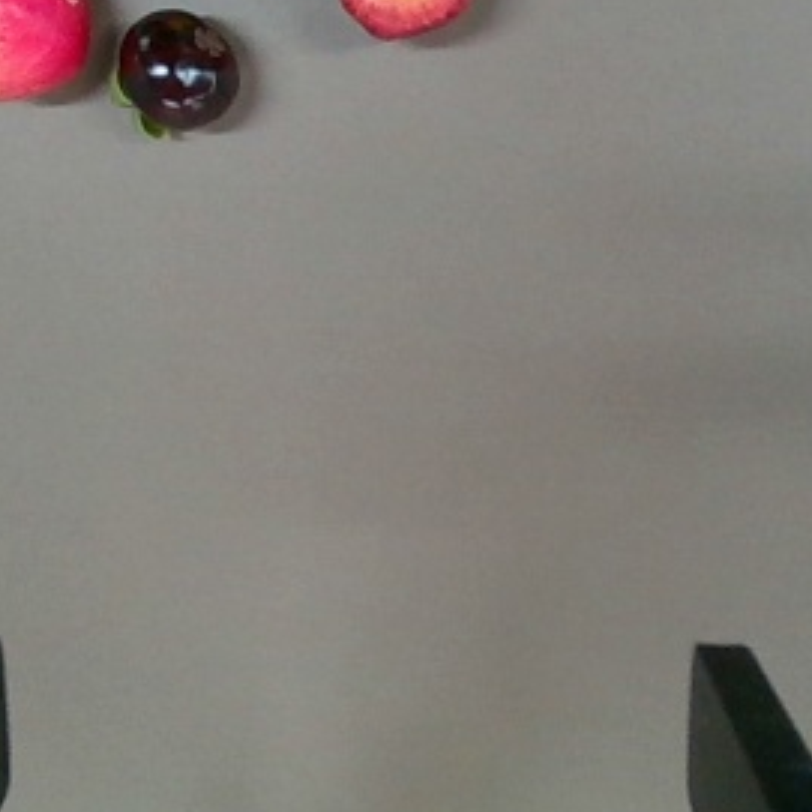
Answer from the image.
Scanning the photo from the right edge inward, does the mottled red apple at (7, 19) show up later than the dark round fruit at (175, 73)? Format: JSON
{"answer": "yes"}
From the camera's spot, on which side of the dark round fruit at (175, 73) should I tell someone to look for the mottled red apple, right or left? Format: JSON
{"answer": "left"}
